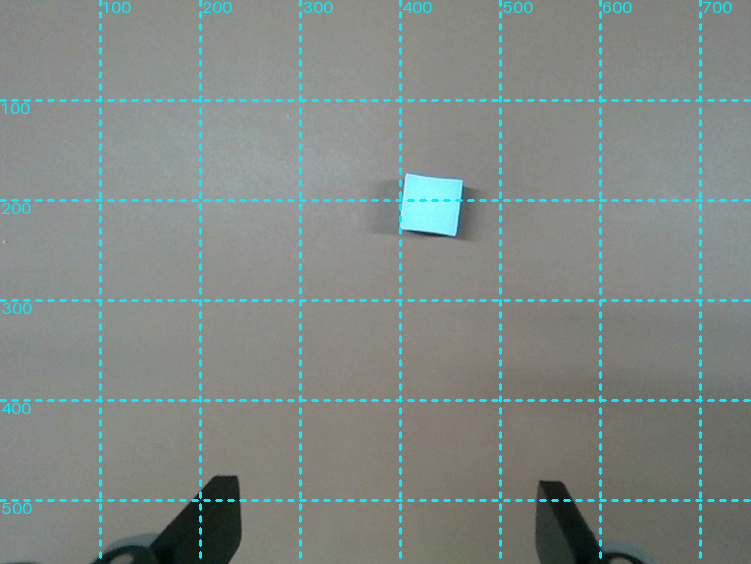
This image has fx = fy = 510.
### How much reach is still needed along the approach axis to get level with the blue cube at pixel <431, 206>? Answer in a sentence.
The remaining forward travel before the fingers are even with the blue cube at pixel <431, 206> is 391 mm.

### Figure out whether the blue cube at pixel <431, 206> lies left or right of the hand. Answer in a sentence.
In this image, the blue cube at pixel <431, 206> sits on the gripper's right.

